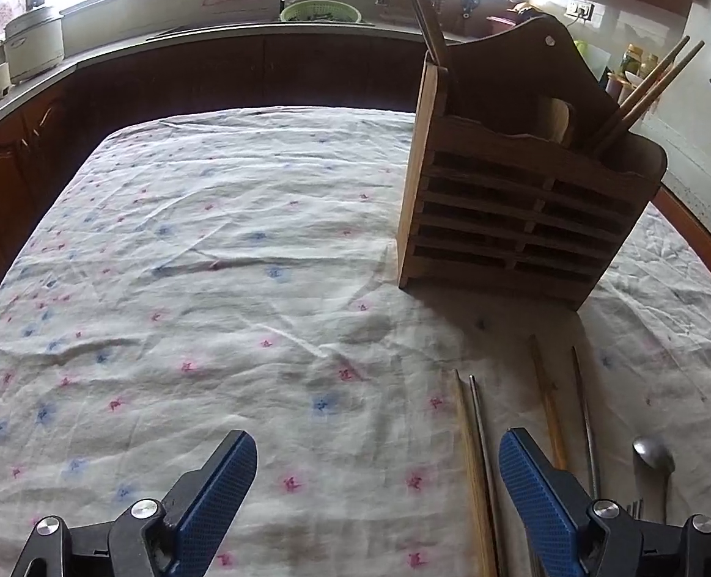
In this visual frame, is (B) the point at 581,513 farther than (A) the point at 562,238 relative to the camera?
No

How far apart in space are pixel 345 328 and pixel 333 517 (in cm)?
10.5

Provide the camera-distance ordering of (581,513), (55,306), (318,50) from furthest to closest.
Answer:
1. (318,50)
2. (55,306)
3. (581,513)

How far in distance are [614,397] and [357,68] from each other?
4.150 feet

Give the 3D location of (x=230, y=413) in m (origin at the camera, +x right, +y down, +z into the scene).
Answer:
(-0.062, 0.059, 0.170)

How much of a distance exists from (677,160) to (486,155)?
0.71 metres

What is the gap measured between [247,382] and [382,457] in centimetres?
7.7

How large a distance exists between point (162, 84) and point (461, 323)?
4.404 feet

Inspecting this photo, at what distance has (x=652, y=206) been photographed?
42.7cm

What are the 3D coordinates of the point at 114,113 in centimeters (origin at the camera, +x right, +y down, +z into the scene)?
(-88.8, -67.2, 107.6)

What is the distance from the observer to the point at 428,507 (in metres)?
0.14

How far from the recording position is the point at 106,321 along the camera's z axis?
7.91 inches

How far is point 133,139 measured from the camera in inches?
15.74

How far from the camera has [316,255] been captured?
0.840ft

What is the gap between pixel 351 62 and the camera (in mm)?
1118

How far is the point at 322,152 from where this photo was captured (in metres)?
0.37

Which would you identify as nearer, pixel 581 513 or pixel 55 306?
pixel 581 513

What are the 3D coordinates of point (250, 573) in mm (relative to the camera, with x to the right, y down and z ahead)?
(-45, 114, 117)

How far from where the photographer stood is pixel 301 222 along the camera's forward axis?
0.921 ft

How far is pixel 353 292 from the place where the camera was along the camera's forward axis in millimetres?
234

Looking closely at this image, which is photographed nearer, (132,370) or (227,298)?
(132,370)

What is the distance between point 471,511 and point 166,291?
215 mm

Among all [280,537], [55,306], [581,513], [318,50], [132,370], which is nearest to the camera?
[581,513]
